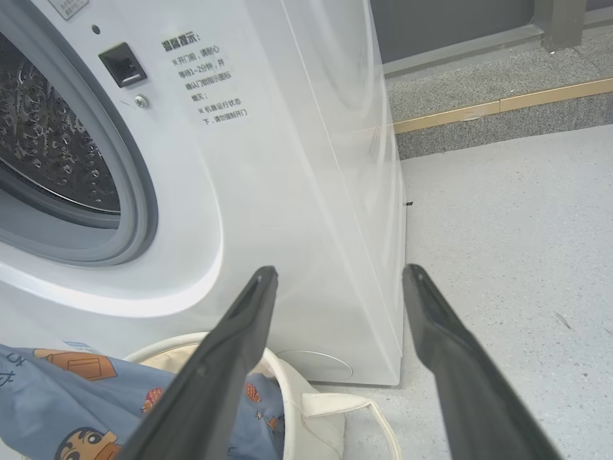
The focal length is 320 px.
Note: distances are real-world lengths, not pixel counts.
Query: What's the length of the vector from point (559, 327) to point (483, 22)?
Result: Best guess: 1.017 m.
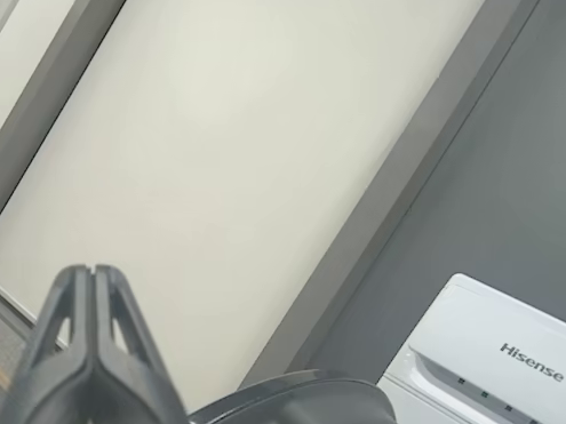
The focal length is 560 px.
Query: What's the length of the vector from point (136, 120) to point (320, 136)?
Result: Best guess: 0.707 m.
